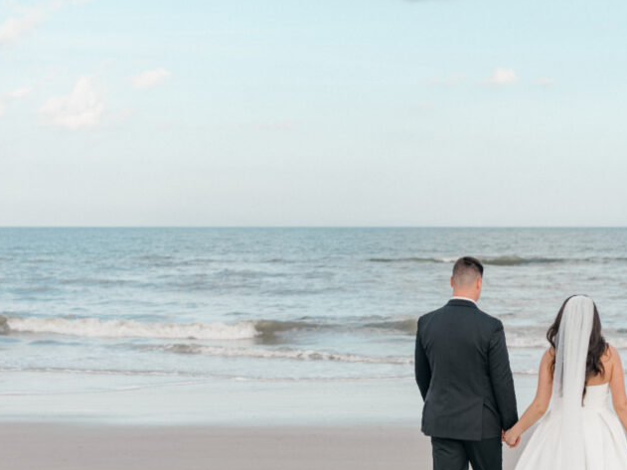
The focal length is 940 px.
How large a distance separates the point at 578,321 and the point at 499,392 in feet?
1.84

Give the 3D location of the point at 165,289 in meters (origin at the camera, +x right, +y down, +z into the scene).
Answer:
(-5.74, 2.12, 36.77)

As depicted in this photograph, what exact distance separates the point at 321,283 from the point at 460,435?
34476 mm

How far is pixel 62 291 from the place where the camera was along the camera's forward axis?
117ft

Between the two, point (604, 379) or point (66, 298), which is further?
point (66, 298)

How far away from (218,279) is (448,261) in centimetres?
1861

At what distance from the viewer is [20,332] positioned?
2173 cm

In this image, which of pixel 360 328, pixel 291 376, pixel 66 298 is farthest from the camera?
pixel 66 298

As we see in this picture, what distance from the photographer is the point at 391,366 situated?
15511 millimetres

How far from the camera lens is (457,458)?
4.52 m

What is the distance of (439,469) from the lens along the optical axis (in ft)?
14.9

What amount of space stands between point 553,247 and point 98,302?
46.9 m

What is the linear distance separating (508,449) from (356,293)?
2603cm

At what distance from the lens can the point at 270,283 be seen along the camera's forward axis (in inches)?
1565

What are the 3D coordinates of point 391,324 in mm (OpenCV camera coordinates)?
(1852, 2109, 22087)

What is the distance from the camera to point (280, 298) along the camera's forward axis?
107ft

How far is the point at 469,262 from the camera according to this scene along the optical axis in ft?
14.4

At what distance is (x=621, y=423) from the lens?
4.35 m

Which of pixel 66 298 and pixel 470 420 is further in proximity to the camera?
pixel 66 298

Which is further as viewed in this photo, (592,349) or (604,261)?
(604,261)

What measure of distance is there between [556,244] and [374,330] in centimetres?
5729

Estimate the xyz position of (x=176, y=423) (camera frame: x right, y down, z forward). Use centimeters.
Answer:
(-141, 195, 982)

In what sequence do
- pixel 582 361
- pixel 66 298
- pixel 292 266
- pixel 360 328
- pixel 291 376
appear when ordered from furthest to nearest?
pixel 292 266 > pixel 66 298 > pixel 360 328 > pixel 291 376 > pixel 582 361
